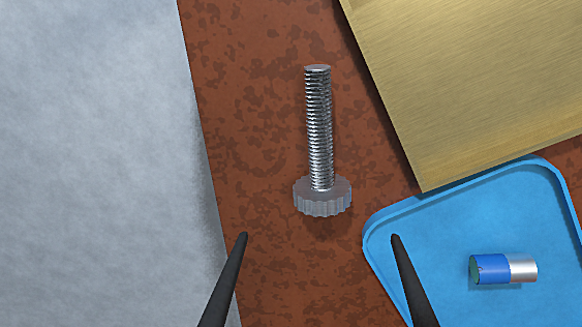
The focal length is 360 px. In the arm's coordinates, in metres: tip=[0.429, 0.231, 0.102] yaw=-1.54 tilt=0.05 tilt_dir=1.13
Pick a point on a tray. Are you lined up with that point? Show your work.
Tray: pixel (499, 50)
Spot straight below the gripper: (325, 137)
Offset right in the image ≈ 0.126 m
Offset up in the image ≈ 0.064 m
Image right, in the arm's axes = (cos(yaw), sin(yaw)) = (cos(-1.54), sin(-1.54)) = (0.031, -1.000)
Image up, in the arm's axes = (-sin(yaw), cos(yaw)) = (1.000, 0.031)
Move = offset right × image right + offset up × image up = 0.126 × (0.031, -1.000) + 0.064 × (1.000, 0.031) = (0.068, -0.124) m
Goal = tip + move = (0.429, 0.231) + (0.068, -0.124) = (0.497, 0.107) m
Distance to move = √(0.068² + (-0.124)²) = 0.141 m
Lined up (within 0.02 m)? 0.141 ≥ 0.02, so no
